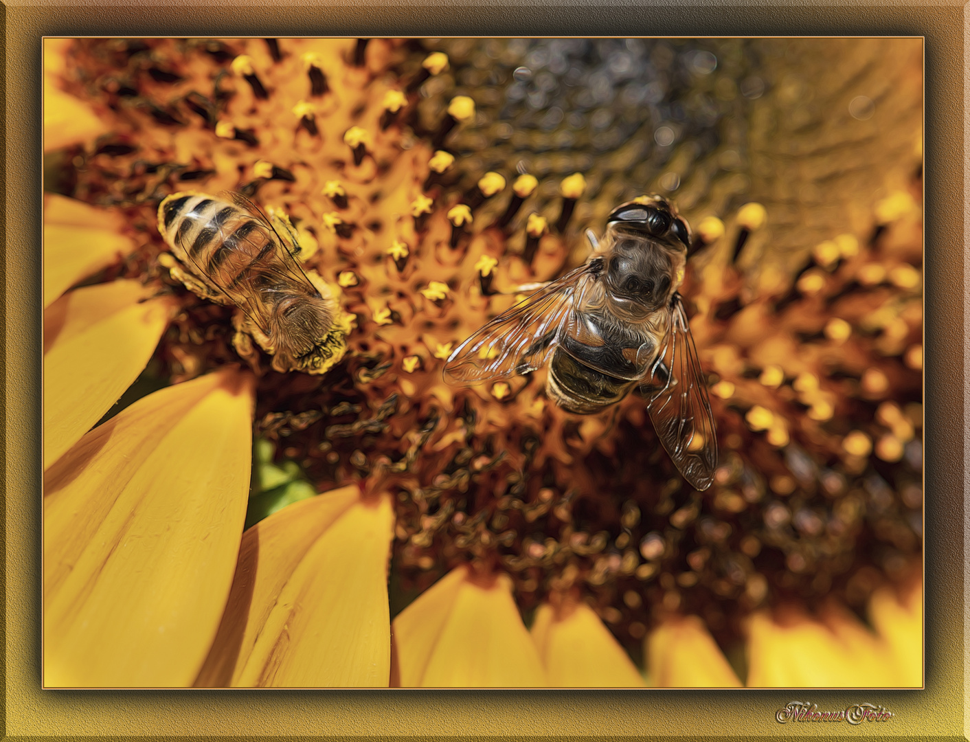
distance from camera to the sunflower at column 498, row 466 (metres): 0.048
